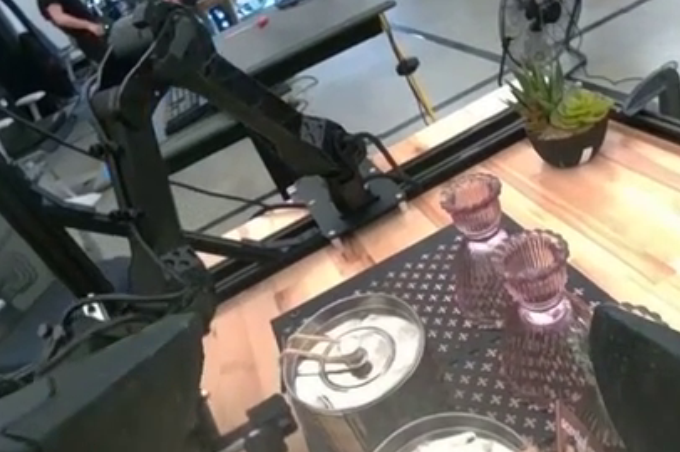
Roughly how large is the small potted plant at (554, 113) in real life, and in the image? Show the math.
Real size ≈ 13.7 cm
Endpoints: (513, 84), (600, 147)
Apparent size = √((600 - 513)² + (147 - 84)²) = 107 px
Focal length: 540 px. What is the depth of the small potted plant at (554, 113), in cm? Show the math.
Depth = focal length · real size / apparent size = 540 · 13.7 / 107 = 69.1 cm
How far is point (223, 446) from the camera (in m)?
0.454
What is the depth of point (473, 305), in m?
0.371
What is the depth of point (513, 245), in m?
0.287
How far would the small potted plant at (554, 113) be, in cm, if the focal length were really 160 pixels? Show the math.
Depth = focal length · real size / apparent size = 160 · 13.7 / 107 = 20.5 cm
